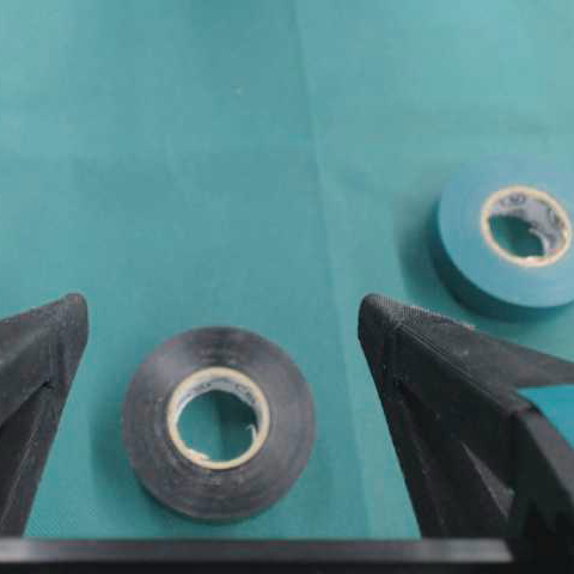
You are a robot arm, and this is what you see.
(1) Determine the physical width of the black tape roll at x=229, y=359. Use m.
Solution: 0.069 m
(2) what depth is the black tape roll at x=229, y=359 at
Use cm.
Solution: 28.5 cm
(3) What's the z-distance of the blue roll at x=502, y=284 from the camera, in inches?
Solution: 11.7 in
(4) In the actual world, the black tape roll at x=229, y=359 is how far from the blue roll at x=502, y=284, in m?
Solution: 0.112 m
